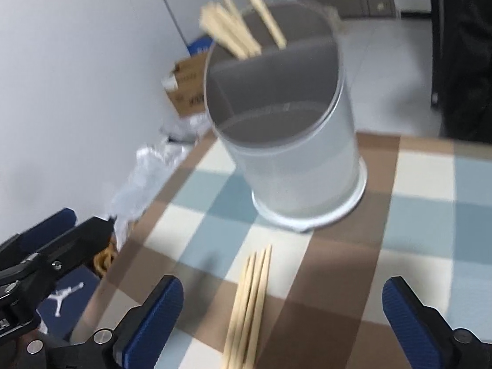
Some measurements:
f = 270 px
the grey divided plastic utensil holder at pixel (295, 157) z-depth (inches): 7
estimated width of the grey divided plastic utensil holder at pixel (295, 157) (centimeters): 10
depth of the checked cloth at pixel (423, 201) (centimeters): 23
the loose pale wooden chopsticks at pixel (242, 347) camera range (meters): 0.19
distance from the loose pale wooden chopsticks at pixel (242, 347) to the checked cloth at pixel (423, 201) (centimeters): 20
